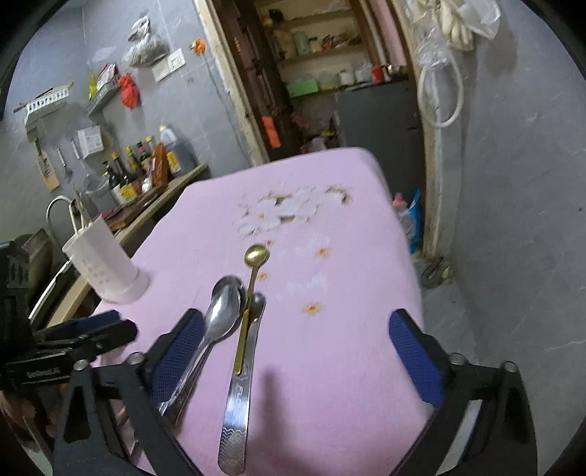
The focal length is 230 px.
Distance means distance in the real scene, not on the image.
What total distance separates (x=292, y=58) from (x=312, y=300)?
6.900ft

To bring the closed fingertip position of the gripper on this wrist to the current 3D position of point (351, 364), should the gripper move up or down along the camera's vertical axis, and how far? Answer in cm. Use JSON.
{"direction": "down", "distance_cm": 4.2}

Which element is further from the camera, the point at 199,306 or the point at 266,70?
the point at 266,70

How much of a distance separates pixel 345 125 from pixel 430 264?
2.721 ft

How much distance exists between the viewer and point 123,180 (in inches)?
30.06

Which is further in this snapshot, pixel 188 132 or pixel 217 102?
pixel 188 132

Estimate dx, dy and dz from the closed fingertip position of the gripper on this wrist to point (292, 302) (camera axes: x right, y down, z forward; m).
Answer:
(-0.003, 0.012, 0.061)

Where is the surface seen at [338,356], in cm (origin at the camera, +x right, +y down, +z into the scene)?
(3.0, 7.5, 14.0)

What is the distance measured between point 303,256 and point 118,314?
0.713 ft

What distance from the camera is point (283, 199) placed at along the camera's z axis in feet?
1.20

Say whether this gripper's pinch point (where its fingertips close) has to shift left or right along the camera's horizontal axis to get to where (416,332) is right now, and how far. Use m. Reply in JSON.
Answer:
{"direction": "right", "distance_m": 0.053}

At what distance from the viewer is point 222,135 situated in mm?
804

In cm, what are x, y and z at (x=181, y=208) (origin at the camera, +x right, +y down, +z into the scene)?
(-26.7, -9.1, 48.0)

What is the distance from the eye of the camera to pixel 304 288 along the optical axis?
7.80 inches

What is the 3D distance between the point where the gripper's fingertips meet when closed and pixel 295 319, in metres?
0.05

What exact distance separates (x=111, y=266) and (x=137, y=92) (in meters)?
0.96

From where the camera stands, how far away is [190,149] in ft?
2.79

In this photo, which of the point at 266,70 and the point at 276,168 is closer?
the point at 276,168

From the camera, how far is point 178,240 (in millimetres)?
364

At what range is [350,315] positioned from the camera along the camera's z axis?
0.537ft

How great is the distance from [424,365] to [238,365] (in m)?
0.14

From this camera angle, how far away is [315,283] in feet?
0.65

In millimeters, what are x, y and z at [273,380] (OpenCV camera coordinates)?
(-15, 94, 138)

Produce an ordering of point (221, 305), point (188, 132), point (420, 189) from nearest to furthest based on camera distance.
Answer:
point (221, 305)
point (188, 132)
point (420, 189)

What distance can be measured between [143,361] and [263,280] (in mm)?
163

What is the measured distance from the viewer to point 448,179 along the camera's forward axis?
2.400 feet

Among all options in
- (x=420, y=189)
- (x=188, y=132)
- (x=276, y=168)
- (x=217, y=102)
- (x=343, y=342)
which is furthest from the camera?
(x=420, y=189)
